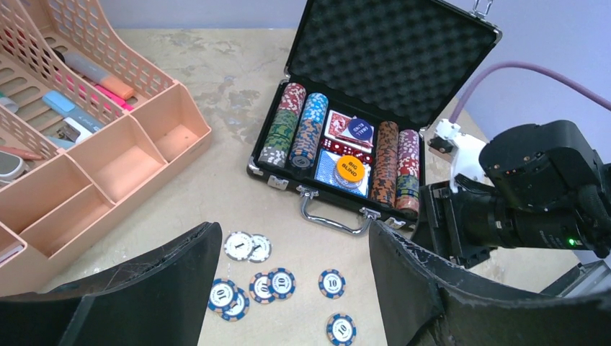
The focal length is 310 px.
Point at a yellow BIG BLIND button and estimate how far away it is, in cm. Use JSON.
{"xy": [351, 169], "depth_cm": 50.1}
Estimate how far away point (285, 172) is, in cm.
45.7
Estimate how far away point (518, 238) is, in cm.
29.8
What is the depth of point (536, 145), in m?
0.238
